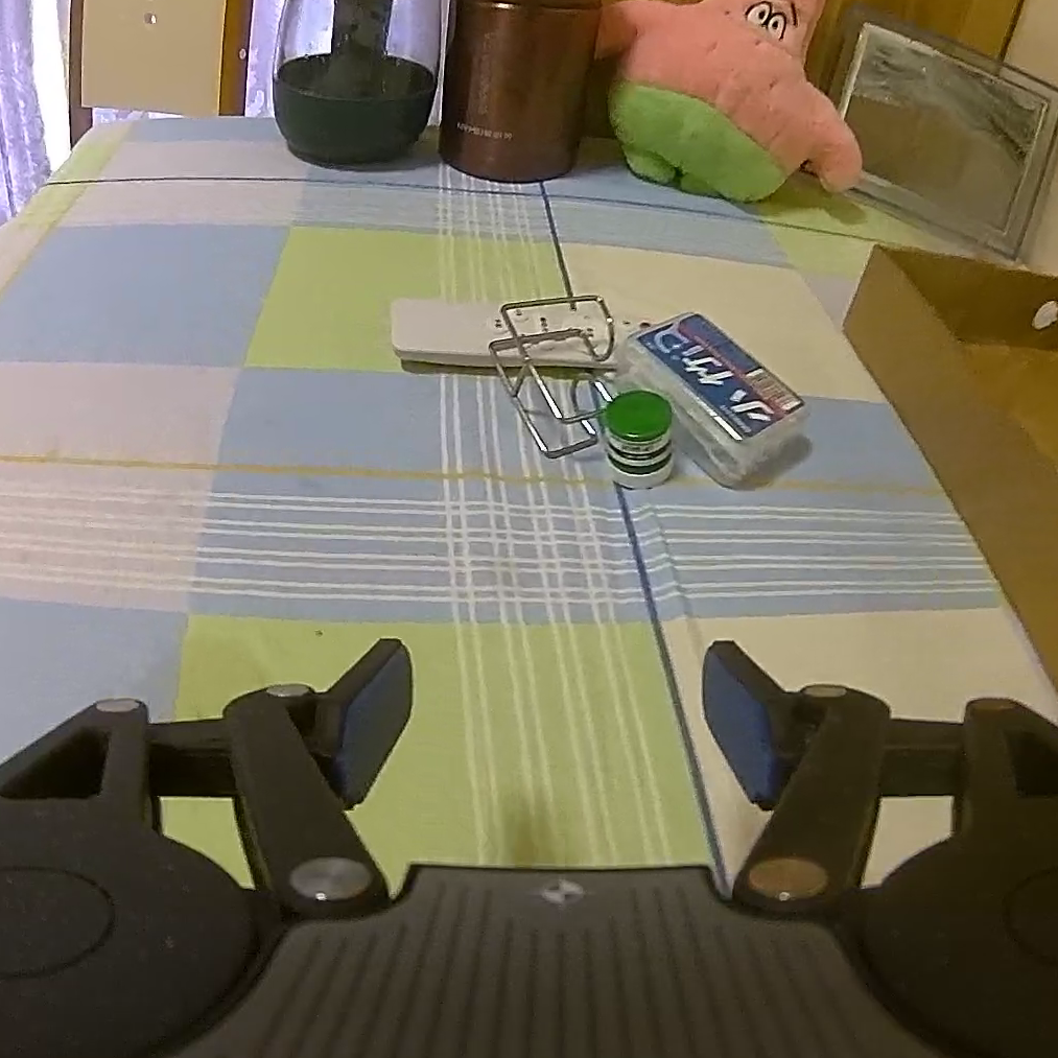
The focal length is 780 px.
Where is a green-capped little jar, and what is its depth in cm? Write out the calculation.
Pixel: (637, 438)
Endpoints: (636, 389), (636, 489)
Size in the image = 489 - 389 = 100 px
Actual size ~ 4.4 cm
Distance from the camera = focal length * actual size / size in the image = 780 * 4.4 / 100 = 34.3 cm
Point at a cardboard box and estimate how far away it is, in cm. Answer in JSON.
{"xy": [948, 368], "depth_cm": 36.4}
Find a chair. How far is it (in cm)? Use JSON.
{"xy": [165, 2], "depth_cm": 93.5}
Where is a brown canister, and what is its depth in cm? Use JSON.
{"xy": [525, 49], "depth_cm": 49.1}
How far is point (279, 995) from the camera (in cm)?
4.5
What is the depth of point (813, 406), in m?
0.408
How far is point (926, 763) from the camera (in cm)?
8.7
